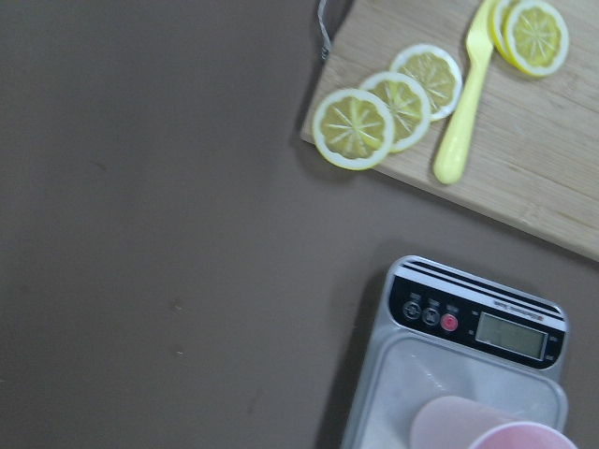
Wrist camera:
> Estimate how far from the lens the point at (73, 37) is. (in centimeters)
around 34.8 cm
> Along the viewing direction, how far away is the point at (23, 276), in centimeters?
around 32.8 cm
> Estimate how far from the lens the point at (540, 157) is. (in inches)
around 14.3 in
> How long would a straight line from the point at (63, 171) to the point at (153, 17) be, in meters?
around 0.145 m
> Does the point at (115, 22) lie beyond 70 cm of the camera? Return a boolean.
false
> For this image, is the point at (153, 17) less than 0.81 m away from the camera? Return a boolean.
true
